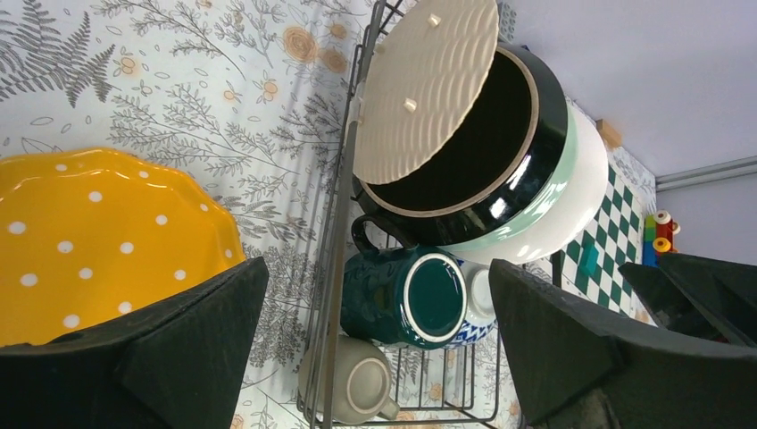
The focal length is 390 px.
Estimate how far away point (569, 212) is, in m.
0.354
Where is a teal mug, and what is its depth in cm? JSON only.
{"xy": [403, 294], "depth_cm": 28.3}
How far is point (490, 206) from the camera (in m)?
0.288
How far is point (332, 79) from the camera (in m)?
0.417
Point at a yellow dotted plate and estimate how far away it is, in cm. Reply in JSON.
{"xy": [119, 236], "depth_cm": 27.3}
